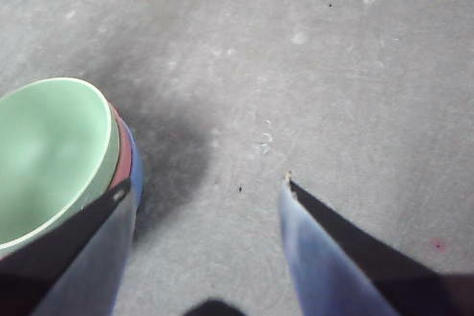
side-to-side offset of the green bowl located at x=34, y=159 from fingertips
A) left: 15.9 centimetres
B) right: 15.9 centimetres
A
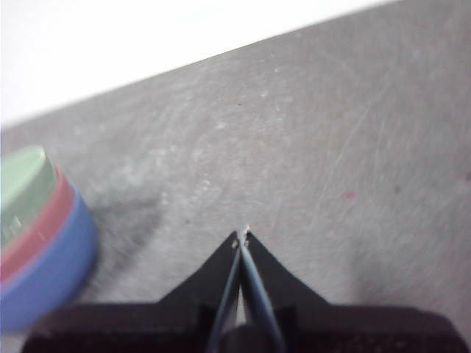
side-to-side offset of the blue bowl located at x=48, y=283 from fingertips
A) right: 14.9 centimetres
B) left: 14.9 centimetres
B
